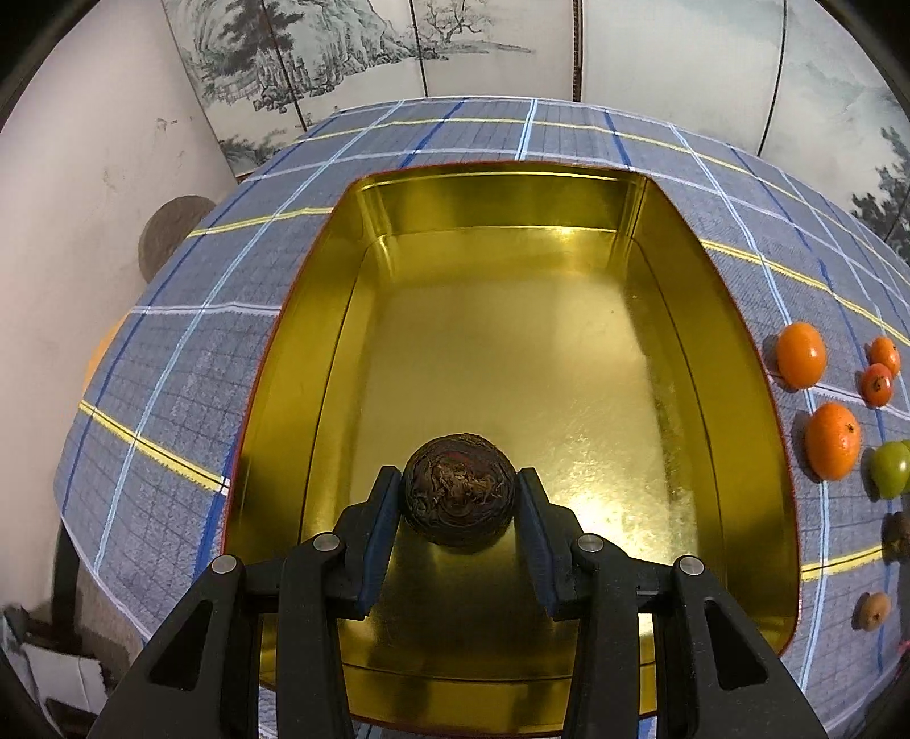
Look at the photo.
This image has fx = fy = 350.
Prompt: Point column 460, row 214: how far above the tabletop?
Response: 1.5 cm

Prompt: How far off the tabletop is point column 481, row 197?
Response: 2.7 cm

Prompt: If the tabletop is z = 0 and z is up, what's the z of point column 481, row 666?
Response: 0.0 cm

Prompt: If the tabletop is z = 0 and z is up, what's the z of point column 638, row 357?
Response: 0.0 cm

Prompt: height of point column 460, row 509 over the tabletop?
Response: 2.8 cm

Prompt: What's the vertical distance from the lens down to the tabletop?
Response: 13.4 cm

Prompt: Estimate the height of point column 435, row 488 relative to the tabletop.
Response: 3.0 cm

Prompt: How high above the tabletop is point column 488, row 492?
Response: 2.7 cm

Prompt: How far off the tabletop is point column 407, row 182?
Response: 4.2 cm

